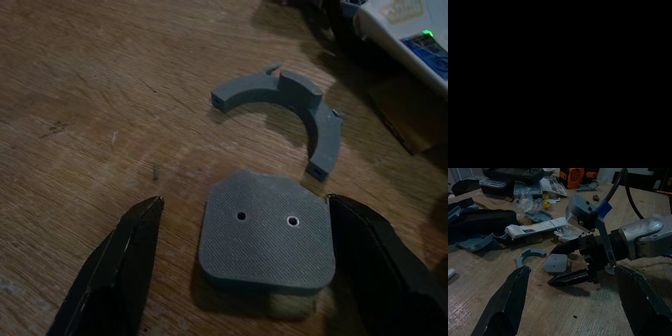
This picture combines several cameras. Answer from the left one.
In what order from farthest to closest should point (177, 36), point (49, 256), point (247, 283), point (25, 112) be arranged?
point (177, 36) > point (25, 112) > point (49, 256) > point (247, 283)

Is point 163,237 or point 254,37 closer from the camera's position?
point 163,237

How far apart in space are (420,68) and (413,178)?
4.3cm

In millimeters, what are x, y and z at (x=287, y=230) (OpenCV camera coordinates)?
(19, 20, 88)

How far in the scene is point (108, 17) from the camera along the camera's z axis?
0.181m

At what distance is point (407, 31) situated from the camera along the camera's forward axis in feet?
0.377

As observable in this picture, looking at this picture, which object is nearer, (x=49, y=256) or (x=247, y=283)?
(x=247, y=283)

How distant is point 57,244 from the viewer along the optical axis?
10.6 centimetres

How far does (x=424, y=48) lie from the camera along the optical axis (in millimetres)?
111

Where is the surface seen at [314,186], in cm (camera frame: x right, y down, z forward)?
(3.7, 0.9, 11.5)

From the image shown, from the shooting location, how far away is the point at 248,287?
82 millimetres

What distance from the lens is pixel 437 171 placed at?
0.378 ft

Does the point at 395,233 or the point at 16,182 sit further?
the point at 16,182

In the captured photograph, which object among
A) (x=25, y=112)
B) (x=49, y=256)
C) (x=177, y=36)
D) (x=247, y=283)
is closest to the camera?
(x=247, y=283)

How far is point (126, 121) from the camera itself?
0.136 metres

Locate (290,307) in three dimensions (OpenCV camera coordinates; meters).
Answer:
(0.021, 0.045, 0.091)

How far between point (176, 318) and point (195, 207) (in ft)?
0.127

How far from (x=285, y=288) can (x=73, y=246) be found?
77mm

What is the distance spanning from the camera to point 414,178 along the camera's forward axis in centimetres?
11.5

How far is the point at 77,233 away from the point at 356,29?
14.8 centimetres

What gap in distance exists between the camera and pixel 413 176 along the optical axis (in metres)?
0.115

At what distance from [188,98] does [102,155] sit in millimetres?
49

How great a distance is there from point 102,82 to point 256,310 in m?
0.132
